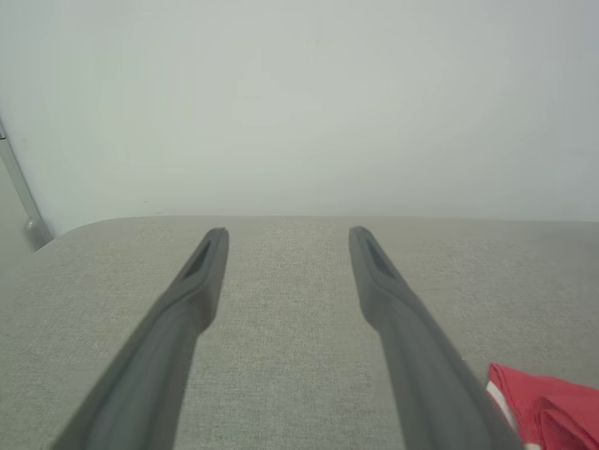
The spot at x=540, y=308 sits 29.1cm from the camera.
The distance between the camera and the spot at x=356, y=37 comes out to 52.4cm.
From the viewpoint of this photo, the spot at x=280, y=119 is 59.8cm away.
